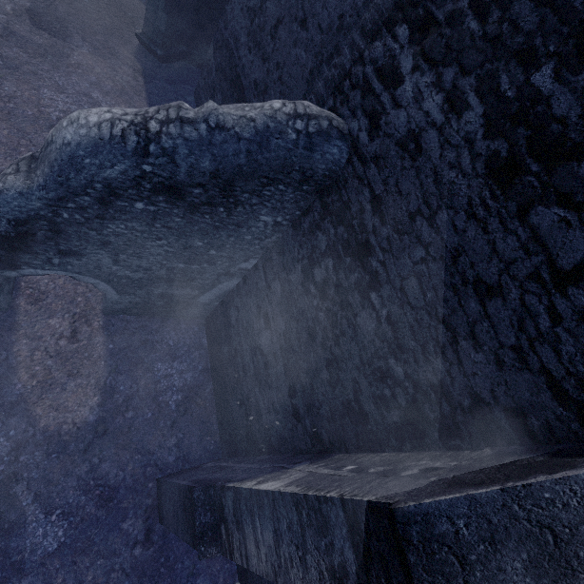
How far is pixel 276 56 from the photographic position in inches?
220

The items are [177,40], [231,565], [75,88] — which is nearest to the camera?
[231,565]

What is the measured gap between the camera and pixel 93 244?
3676mm

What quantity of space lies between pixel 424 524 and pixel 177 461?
16.0 ft

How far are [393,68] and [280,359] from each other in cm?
342

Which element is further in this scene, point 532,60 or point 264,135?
point 264,135

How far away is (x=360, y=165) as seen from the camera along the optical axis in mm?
3045

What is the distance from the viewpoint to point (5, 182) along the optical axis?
9.75 feet

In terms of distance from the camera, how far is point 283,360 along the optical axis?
4054mm

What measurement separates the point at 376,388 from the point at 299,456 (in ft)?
4.88

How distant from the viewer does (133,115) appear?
2839 mm

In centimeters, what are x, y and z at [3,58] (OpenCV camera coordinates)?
(-623, -504, 642)

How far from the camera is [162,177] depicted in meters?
2.93

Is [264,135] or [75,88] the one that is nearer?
[264,135]

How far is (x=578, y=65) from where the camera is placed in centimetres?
174

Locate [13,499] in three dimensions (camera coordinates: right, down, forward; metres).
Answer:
(-3.64, 2.71, 3.99)

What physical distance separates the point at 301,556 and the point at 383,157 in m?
3.22

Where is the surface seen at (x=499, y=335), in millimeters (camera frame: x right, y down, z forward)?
(1379, 285, 2040)

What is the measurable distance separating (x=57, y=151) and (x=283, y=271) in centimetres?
268

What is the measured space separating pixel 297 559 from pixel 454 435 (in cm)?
141

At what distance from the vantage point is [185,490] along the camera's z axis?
141 inches

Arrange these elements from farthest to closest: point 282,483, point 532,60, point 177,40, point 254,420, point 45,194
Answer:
point 177,40, point 254,420, point 45,194, point 282,483, point 532,60

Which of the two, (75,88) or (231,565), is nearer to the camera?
(231,565)
